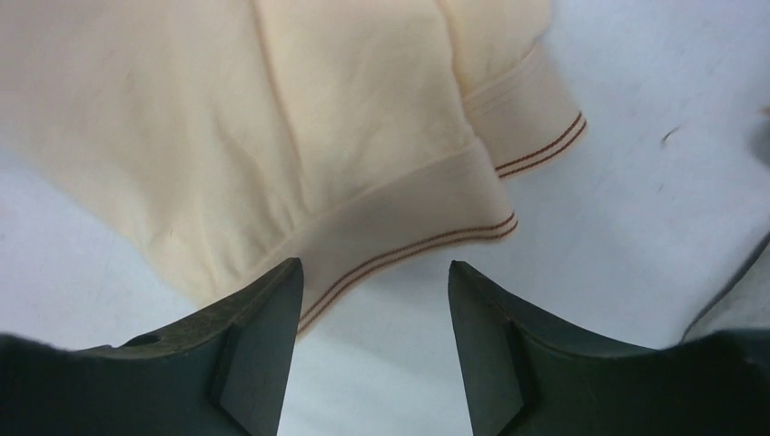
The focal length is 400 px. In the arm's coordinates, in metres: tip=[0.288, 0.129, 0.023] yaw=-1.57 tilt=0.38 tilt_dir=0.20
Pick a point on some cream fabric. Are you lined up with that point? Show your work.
Cream fabric: pixel (268, 131)
Where the gripper would land: (375, 258)
Error right in the picture: about -0.037 m
Error up in the picture: about 0.048 m
Picture right, in the arm's axes = (cos(yaw), sin(yaw)) = (cos(-1.57), sin(-1.57)) = (0.001, -1.000)
Picture up, in the arm's axes = (-sin(yaw), cos(yaw)) = (1.000, 0.001)
Move = error right * picture right + error up * picture up = -0.037 * (0.001, -1.000) + 0.048 * (1.000, 0.001) = (0.048, 0.037) m
Goal = tip + move = (0.288, 0.129) + (0.048, 0.037) = (0.336, 0.166) m
Length of the move = sqrt(0.048^2 + 0.037^2) = 0.061 m
Lined up (within 0.02 m)? 0.061 >= 0.02, so no
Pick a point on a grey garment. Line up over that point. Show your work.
Grey garment: pixel (739, 309)
Where the gripper would land: (375, 258)
Error right in the picture: about 0.148 m
Error up in the picture: about -0.020 m
Picture right, in the arm's axes = (cos(yaw), sin(yaw)) = (cos(-1.57), sin(-1.57)) = (0.001, -1.000)
Picture up, in the arm's axes = (-sin(yaw), cos(yaw)) = (1.000, 0.001)
Move = error right * picture right + error up * picture up = 0.148 * (0.001, -1.000) + (-0.020) * (1.000, 0.001) = (-0.020, -0.148) m
Goal = tip + move = (0.288, 0.129) + (-0.020, -0.148) = (0.268, -0.019) m
Length of the move = sqrt((-0.020)^2 + (-0.148)^2) = 0.149 m
Lined up before the move (within 0.02 m)? 0.149 >= 0.02, so no
